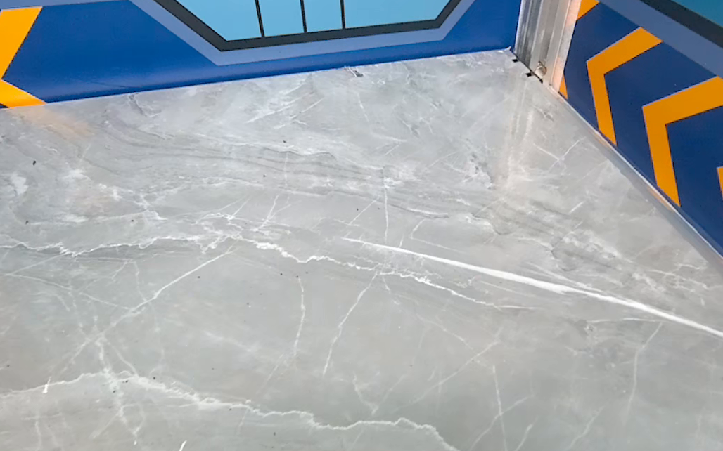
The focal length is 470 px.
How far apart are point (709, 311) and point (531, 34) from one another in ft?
1.070

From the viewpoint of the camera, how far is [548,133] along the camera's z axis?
0.340 meters

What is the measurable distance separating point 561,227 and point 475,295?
7.6 cm

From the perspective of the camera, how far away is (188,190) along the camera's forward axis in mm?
309

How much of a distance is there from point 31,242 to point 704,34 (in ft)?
1.432

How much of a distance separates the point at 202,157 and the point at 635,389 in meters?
0.289

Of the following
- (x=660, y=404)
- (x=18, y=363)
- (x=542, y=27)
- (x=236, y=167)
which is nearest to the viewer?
(x=660, y=404)

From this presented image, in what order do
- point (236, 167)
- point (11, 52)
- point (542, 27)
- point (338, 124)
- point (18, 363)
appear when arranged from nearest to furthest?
point (18, 363) < point (236, 167) < point (338, 124) < point (11, 52) < point (542, 27)

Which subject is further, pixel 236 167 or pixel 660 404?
pixel 236 167

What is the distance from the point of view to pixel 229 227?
28.2 centimetres

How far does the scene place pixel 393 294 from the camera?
241 mm

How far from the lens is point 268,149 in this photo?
13.30 inches

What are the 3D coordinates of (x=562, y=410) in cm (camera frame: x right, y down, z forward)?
(8.6, 7.4, 19.1)

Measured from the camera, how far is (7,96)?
0.424 meters

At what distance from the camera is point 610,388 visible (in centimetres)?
19.7

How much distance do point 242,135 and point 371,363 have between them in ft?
0.666

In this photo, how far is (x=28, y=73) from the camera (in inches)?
16.40

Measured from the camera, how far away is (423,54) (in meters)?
0.474

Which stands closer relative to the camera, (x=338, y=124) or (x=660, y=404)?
(x=660, y=404)

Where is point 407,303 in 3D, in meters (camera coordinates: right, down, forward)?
(0.024, 0.037, 0.236)

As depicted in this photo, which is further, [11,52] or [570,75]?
[570,75]

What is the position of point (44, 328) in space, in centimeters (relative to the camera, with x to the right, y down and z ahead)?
(-14.8, 4.6, 24.0)

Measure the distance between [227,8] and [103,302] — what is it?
0.266 m
